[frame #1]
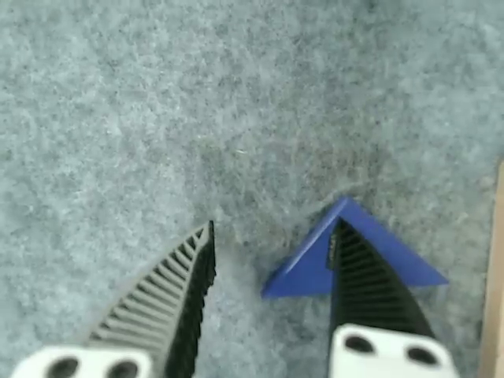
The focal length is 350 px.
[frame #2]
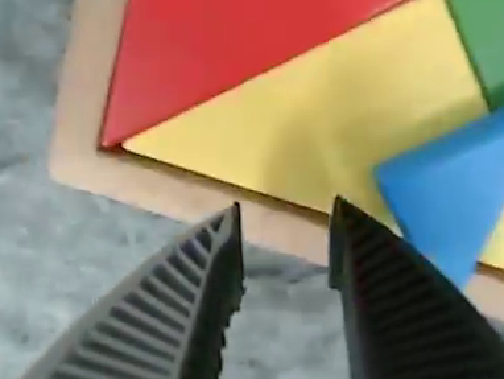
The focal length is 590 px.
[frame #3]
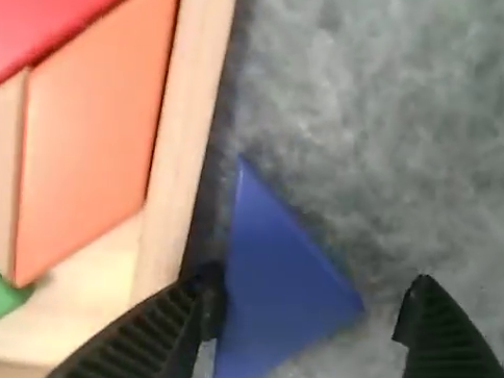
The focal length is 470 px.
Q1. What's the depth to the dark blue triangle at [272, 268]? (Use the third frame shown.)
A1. ~10.8 cm

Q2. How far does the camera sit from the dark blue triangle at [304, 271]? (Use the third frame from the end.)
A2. ~12.9 cm

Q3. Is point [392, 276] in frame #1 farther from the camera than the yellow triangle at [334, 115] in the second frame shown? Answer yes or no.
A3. No

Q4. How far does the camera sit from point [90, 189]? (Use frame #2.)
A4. ~13.2 cm

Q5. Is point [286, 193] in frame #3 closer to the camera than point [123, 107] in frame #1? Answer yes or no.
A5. Yes

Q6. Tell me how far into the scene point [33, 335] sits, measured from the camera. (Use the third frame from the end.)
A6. ~13.3 cm

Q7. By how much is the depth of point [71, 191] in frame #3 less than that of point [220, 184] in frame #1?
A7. 3.3 cm

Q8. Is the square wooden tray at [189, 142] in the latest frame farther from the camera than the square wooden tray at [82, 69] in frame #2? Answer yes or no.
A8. No

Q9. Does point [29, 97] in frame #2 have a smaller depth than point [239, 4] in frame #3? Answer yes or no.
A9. No

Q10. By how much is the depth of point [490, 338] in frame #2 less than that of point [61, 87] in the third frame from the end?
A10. 4.5 cm

